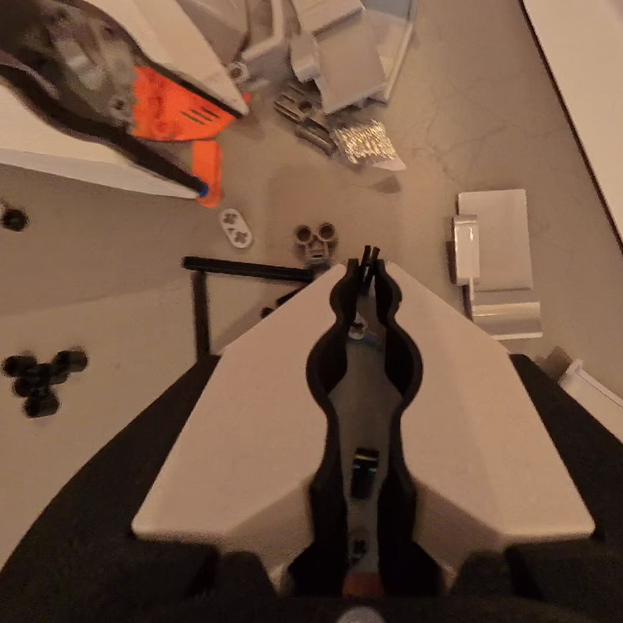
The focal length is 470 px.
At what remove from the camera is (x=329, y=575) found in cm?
15.5

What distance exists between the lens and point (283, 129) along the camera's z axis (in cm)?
17.9

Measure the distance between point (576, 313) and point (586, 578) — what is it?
120 millimetres

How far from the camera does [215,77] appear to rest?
13.1 centimetres

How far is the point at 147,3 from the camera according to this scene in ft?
0.387

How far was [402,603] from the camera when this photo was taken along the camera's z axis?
51 millimetres

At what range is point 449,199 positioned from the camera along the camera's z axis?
0.545 ft

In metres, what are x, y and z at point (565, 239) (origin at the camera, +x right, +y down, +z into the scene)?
(0.091, -0.026, 0.158)

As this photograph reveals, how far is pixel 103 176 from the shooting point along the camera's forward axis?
13.9 cm

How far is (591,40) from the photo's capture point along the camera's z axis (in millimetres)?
160

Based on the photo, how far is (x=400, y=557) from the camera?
0.155 metres

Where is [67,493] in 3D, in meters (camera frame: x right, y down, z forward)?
(-0.034, 0.026, 0.073)

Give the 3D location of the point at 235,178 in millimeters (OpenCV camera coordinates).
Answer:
(-26, -50, 180)

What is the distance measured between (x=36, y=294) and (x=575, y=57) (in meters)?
0.215
